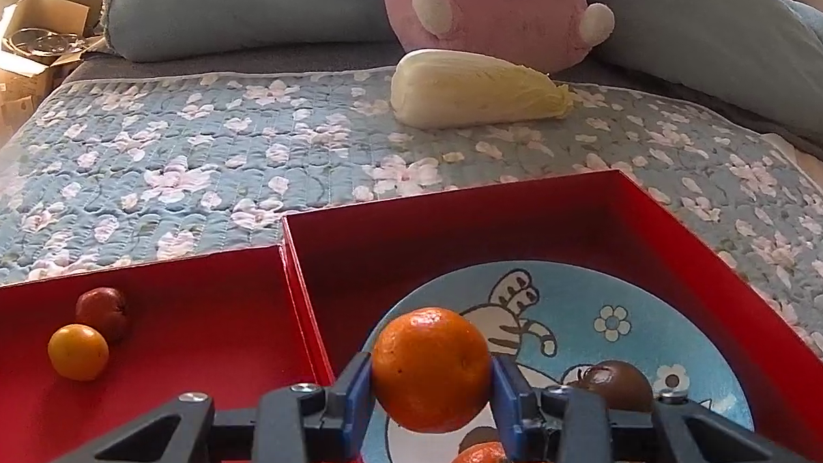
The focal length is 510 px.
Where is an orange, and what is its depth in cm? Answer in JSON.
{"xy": [431, 358], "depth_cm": 13.2}
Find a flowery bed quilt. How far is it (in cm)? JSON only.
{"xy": [117, 173], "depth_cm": 39.9}
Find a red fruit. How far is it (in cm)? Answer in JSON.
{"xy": [101, 309], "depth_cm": 24.3}
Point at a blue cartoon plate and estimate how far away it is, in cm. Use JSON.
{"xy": [560, 318], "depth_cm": 29.7}
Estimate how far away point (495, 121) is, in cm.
53.3
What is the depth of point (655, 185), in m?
0.470
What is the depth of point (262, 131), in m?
0.486
